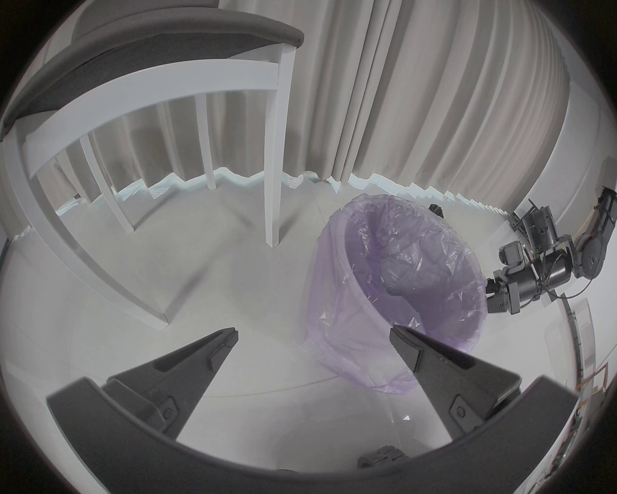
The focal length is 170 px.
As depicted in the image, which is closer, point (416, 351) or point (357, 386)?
point (416, 351)

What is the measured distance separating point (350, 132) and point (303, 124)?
0.569 ft

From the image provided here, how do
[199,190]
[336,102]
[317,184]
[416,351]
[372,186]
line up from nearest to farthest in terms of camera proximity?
[416,351]
[336,102]
[199,190]
[317,184]
[372,186]

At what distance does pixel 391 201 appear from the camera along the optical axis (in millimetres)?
239

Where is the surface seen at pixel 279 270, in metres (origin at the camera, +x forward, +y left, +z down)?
(0.404, 0.073, 0.057)

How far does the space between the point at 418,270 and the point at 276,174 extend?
12.37 inches

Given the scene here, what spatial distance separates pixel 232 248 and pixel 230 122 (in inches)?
18.36

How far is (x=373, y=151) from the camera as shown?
651 millimetres

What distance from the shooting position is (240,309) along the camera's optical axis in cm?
32.7

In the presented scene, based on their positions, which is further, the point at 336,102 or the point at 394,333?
the point at 336,102

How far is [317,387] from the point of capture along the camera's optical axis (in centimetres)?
25.5

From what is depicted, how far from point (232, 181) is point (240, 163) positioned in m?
0.087

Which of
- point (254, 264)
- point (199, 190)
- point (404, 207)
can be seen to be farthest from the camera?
point (199, 190)

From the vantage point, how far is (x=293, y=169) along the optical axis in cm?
63.5

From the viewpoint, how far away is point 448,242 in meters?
0.218

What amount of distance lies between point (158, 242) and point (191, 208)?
16.5 cm

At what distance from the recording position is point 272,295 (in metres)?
0.361

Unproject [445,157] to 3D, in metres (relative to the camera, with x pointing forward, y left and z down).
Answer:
(0.668, -0.741, -0.489)

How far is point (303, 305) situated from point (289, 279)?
0.232 feet

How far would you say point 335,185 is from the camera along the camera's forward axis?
28.71 inches

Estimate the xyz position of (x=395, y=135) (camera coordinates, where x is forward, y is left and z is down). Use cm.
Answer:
(63.3, -40.5, -52.8)

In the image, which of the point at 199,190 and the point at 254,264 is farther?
the point at 199,190

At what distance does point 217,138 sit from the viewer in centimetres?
53.4
